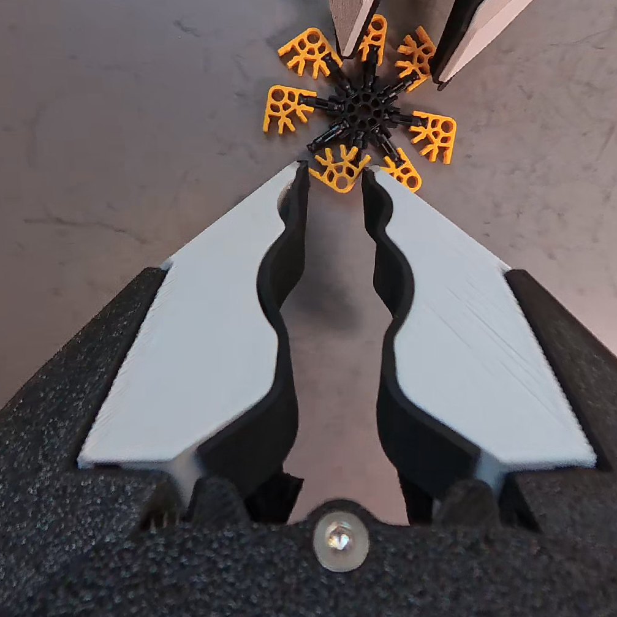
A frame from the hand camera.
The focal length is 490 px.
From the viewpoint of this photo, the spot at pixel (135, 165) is 0.150 metres away.
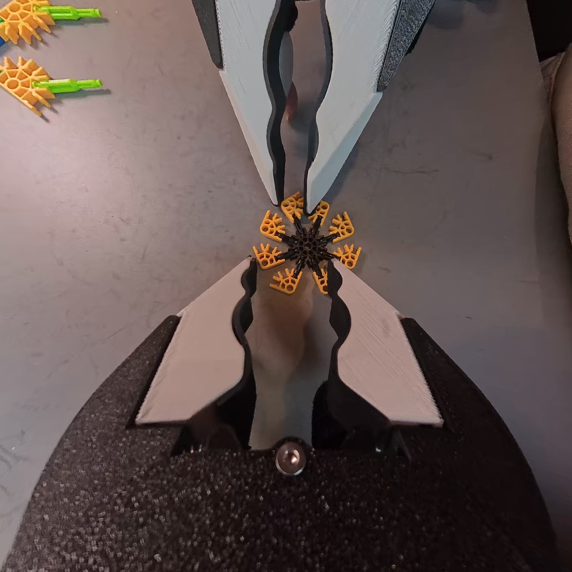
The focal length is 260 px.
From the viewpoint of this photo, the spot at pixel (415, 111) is 0.174 metres away.
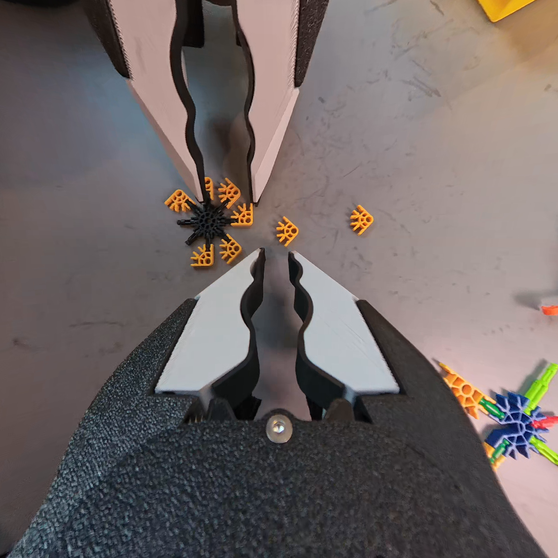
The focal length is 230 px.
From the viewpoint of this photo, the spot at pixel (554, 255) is 0.155 metres away.
